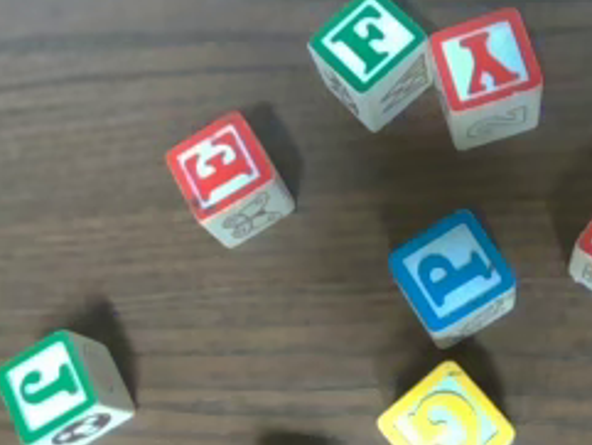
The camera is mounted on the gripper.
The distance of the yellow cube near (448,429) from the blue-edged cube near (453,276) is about 4.6 cm.
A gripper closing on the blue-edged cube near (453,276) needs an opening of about 3.0 cm.
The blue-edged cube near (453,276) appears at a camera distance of 24.3 cm.
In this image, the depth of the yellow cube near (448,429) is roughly 23.4 cm.
